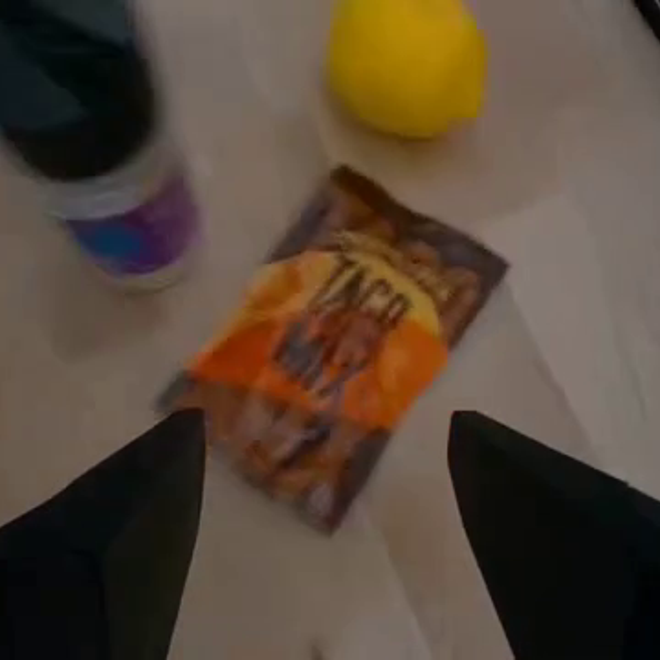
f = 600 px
[request] What's the forward offset of the packet @ (336, 340) from the fingertips along the tool axis? Answer in centimeters. Reply in plain English.
[reply] The gripper's remaining advance to be level with the packet @ (336, 340) is 12.9 cm.
[request] is the packet @ (336, 340) on the gripper's right side
[reply] yes
